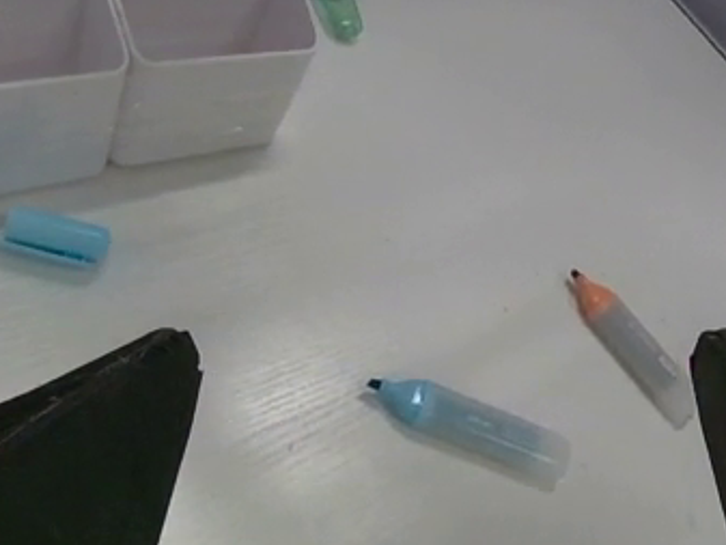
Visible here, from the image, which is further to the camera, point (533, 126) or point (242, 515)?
point (533, 126)

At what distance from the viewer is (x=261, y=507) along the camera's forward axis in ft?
1.137

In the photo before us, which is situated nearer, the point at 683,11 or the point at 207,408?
the point at 207,408

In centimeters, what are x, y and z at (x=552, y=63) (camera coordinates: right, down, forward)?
(13.7, -15.1, 59.4)

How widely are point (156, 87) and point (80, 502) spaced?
28.5 centimetres

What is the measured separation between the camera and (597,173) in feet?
1.777

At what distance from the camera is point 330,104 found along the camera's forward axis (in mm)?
490

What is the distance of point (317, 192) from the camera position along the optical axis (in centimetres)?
45.0

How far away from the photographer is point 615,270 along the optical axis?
49.6 cm

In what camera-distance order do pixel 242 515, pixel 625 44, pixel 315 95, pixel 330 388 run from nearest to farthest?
pixel 242 515 < pixel 330 388 < pixel 315 95 < pixel 625 44

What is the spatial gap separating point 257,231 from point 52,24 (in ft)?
0.415

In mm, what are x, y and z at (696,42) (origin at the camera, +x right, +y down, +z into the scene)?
(289, -201, 696)

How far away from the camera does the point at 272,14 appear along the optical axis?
1.397ft

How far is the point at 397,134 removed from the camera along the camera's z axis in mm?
495

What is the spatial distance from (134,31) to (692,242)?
0.362 metres

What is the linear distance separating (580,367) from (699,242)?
0.527 feet

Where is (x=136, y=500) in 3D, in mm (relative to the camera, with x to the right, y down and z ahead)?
(-33, 34, 132)

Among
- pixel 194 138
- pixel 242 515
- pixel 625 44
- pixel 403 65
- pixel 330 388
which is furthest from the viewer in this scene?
pixel 625 44

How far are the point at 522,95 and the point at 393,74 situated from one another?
95 millimetres

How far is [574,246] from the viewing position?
495 mm

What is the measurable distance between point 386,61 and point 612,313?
211 millimetres

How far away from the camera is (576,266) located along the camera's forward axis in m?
0.485
